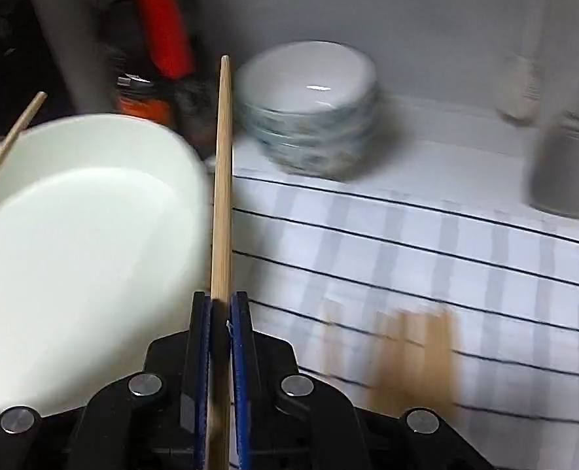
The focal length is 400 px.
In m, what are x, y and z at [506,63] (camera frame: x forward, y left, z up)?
(0.332, -0.222, 0.161)

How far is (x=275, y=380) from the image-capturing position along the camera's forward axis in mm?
86

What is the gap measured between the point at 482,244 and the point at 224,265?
25.1cm

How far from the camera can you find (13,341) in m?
0.247

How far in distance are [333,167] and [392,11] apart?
0.162 meters

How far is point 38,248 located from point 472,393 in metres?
0.368

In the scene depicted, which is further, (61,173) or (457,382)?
(61,173)

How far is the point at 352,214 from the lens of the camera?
0.332 meters

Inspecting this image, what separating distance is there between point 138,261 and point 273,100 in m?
0.173

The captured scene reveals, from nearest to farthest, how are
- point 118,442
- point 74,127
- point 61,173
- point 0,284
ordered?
point 118,442, point 0,284, point 74,127, point 61,173

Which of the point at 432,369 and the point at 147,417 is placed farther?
the point at 432,369

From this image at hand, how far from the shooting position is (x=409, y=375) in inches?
10.06

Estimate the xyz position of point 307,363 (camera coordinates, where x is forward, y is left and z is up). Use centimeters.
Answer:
(26.7, -1.4, -8.7)

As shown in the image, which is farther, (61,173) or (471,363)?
(61,173)

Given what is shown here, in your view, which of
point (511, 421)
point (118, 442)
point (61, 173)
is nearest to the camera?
point (118, 442)

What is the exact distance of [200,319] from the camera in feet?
0.344

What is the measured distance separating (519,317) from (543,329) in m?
0.025

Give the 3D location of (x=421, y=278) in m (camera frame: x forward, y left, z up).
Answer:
(0.303, -0.103, -0.034)

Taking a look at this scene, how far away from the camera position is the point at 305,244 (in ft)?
1.069

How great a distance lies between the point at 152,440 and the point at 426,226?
0.956 feet

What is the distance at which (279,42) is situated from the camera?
38.1 centimetres

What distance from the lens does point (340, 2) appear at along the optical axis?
33.6 centimetres

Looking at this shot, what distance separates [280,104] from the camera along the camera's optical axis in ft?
1.072
